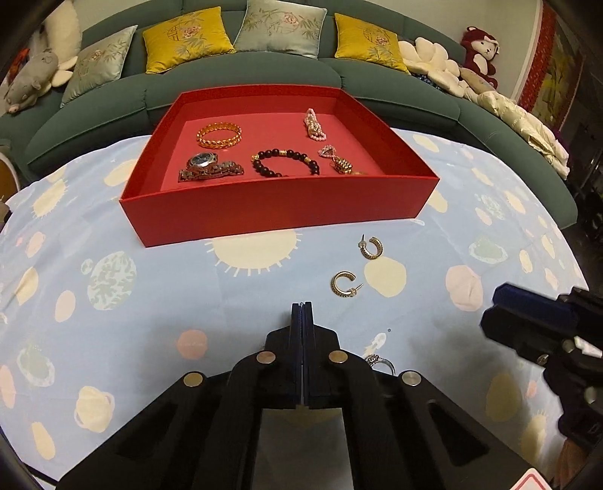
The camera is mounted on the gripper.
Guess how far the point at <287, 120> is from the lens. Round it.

Somewhere near 29 cm.

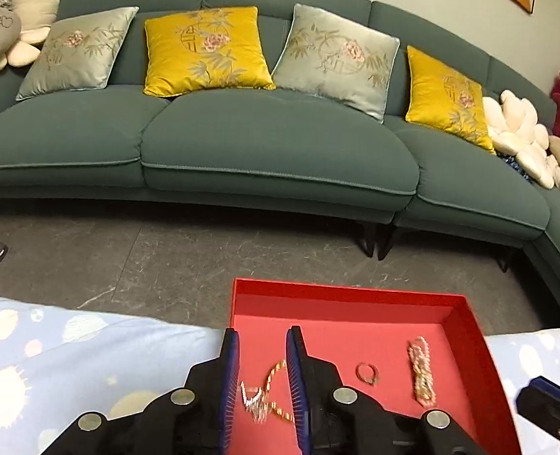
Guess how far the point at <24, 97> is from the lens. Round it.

Somewhere near 76 cm.

